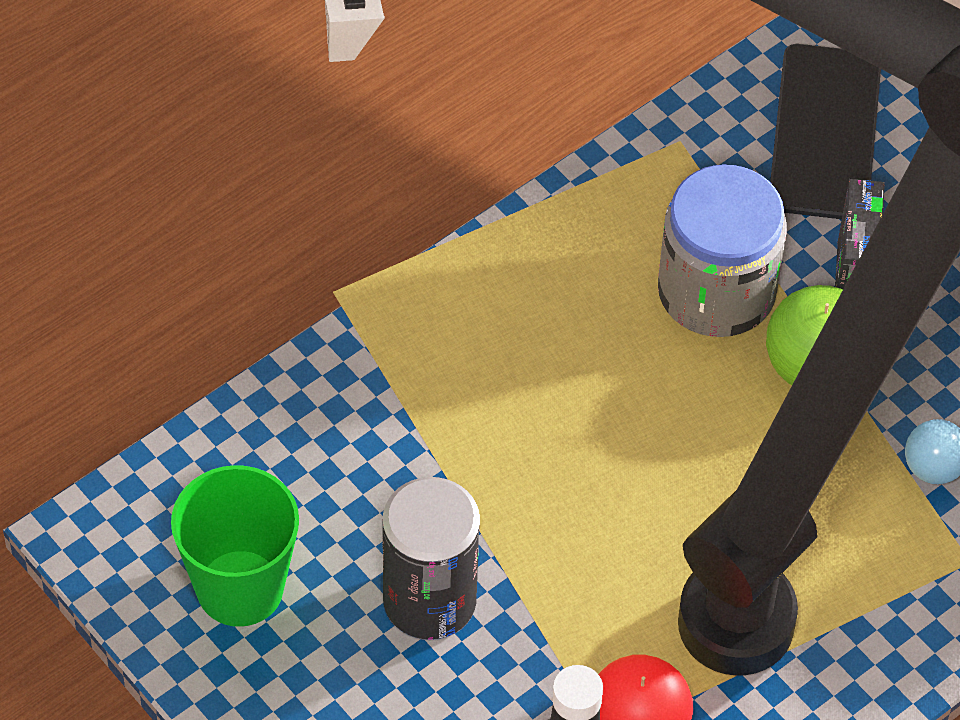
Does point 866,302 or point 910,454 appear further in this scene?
point 910,454

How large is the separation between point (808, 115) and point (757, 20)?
0.994 meters

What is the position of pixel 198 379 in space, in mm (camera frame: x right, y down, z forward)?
(-272, 19, 3568)

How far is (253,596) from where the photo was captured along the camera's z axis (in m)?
2.549

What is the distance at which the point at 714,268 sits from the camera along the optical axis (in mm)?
2657

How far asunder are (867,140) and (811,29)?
831mm

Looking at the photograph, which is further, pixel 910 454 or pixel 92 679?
pixel 92 679

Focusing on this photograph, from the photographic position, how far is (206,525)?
258.7 centimetres

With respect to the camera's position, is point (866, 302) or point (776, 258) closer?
point (866, 302)

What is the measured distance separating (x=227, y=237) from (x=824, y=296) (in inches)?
43.68

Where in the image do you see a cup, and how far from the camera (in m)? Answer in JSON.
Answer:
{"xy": [236, 541], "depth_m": 2.616}

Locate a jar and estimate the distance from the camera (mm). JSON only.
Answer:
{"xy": [722, 251], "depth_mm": 2644}

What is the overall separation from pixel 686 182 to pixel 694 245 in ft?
0.179

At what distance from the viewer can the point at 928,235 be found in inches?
80.47

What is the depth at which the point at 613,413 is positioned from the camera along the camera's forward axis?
2697mm

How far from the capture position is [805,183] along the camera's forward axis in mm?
2799

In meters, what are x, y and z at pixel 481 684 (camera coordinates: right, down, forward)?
(0.001, 0.227, 2.577)

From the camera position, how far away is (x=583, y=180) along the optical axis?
280.7 cm

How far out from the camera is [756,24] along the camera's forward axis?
12.502ft
